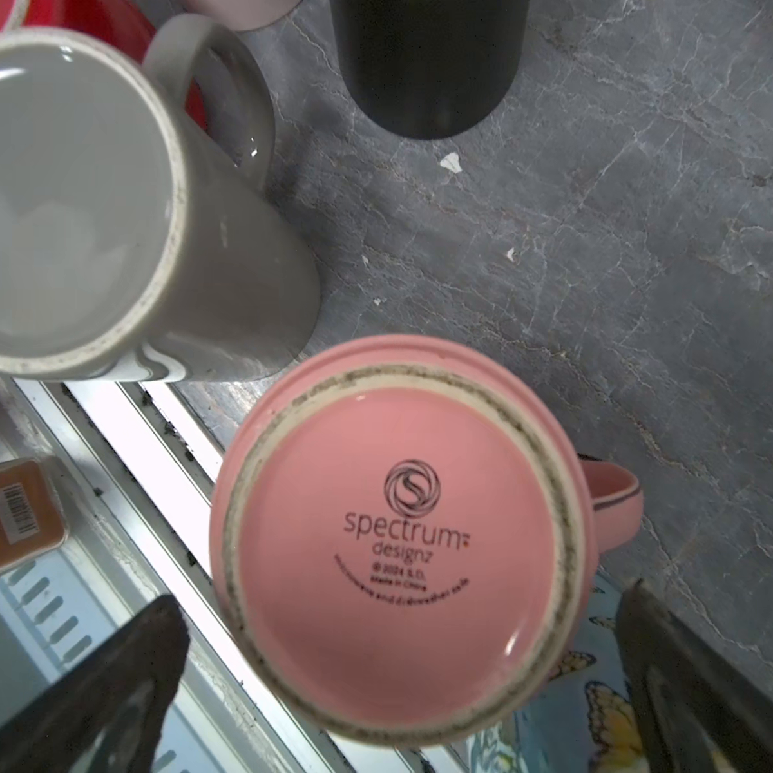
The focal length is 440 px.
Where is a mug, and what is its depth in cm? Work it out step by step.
Position in the image: (415, 519)
Edges: (301, 711), (504, 368)
Apparent size = sqrt((504 - 301)^2 + (711 - 368)^2) = 399 px
True size ≈ 7.4 cm
Distance from the camera = focal length * true size / apparent size = 440 * 7.4 / 399 = 8.2 cm
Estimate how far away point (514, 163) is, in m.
0.207
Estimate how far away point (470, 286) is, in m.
0.207
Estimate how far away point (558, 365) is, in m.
0.205
